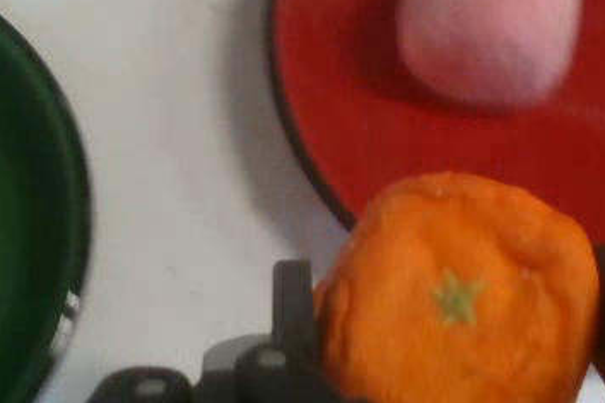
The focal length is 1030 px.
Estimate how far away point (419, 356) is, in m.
0.15
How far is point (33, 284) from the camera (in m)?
0.35
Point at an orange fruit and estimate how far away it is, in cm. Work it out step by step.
Position in the image: (457, 301)
Opposite edges: (326, 279), (586, 364)
Span in pixels = √((586 - 326)² + (364 - 279)²) = 274 px
Real span ≈ 4.2 cm
Depth = focal length × real span / span in pixels = 1030 × 4.2 / 274 = 15.8 cm
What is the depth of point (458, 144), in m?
0.40
